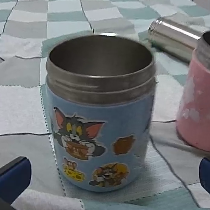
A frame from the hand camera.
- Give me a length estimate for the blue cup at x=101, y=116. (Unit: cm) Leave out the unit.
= 12.9
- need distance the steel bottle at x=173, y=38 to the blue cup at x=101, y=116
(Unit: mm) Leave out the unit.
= 344
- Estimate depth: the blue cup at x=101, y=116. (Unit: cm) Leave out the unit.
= 16.5
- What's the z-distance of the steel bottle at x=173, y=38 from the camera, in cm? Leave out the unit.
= 46.9
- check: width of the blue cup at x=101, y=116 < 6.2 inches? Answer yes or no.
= Yes.
